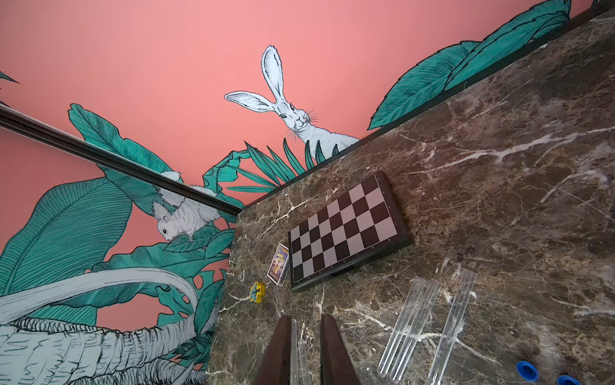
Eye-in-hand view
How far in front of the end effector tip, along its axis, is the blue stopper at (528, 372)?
6.4 centimetres in the pointing direction.
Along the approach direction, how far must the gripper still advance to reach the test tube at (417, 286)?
The test tube at (417, 286): 18.1 centimetres.
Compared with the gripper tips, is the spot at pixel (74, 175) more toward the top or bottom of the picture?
The spot at pixel (74, 175) is closer to the top edge than the gripper tips.
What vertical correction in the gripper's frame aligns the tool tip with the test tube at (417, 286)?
The TCP, moving up or down in the gripper's frame to center on the test tube at (417, 286), needs to go 17.6 centimetres down.
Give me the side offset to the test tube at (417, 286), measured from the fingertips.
About 17.4 centimetres to the right.
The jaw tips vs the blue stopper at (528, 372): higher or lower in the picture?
The jaw tips are higher in the picture.
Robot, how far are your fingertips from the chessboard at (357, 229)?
roughly 34.0 centimetres
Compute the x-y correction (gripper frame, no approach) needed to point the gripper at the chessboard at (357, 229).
Aligning the claw with the chessboard at (357, 229) in the gripper's own frame takes 10.0 centimetres to the right and 15.0 centimetres down.
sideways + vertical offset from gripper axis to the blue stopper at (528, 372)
It's 23.3 centimetres to the right and 16.4 centimetres down in the gripper's frame.
